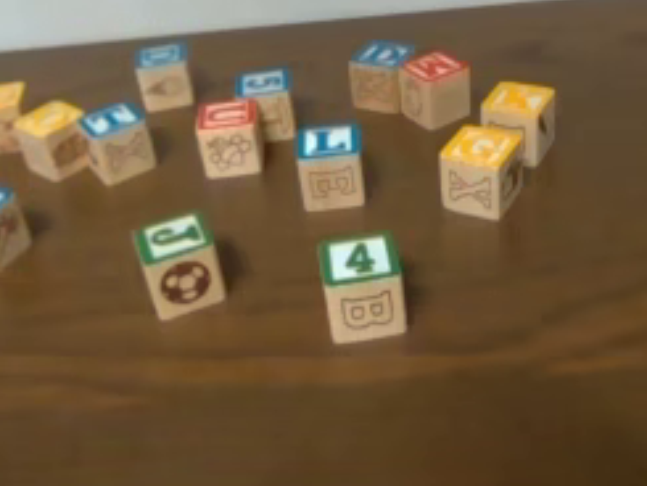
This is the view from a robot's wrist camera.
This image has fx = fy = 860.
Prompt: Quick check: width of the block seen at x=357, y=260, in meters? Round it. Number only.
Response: 0.03

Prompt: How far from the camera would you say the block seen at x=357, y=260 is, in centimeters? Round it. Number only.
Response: 33

